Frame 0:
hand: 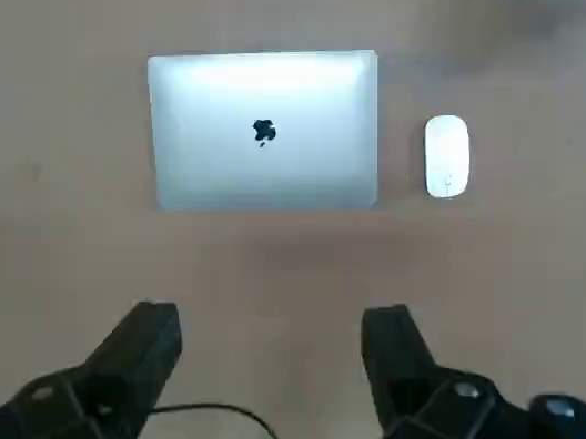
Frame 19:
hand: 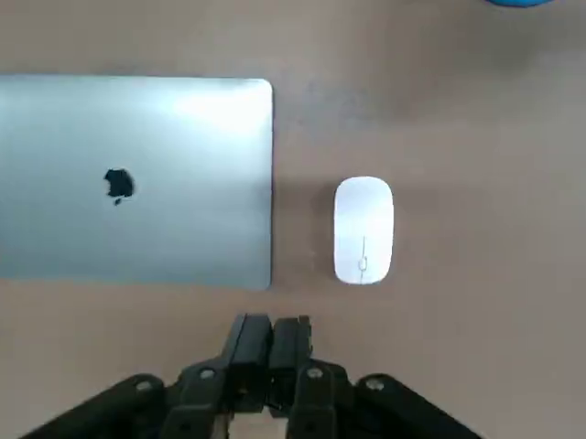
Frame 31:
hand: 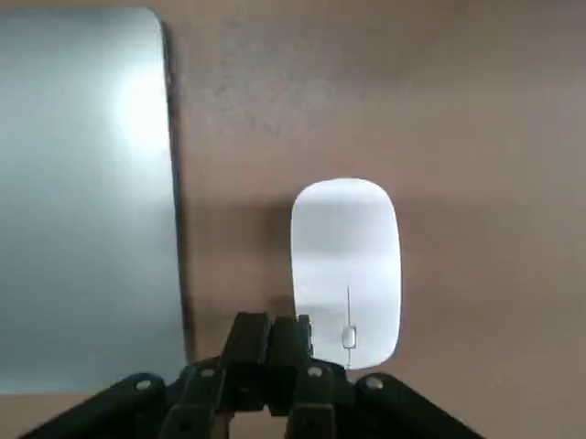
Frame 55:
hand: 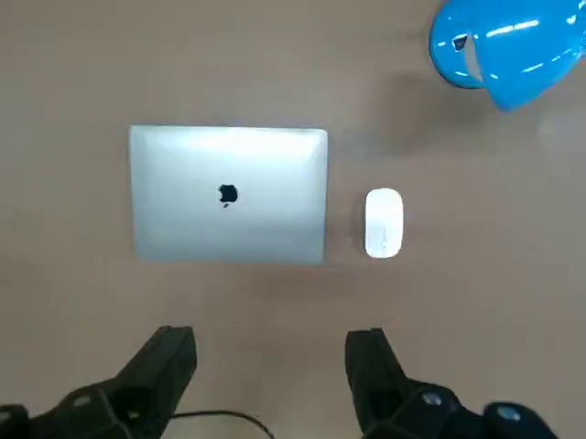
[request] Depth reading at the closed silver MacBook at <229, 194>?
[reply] approximately 0.56 meters
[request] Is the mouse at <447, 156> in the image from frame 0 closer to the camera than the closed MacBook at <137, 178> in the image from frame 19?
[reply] no
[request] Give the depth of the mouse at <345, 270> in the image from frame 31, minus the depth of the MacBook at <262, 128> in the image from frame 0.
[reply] -0.39 meters
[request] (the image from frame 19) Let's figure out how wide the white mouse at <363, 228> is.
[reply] approximately 0.06 meters
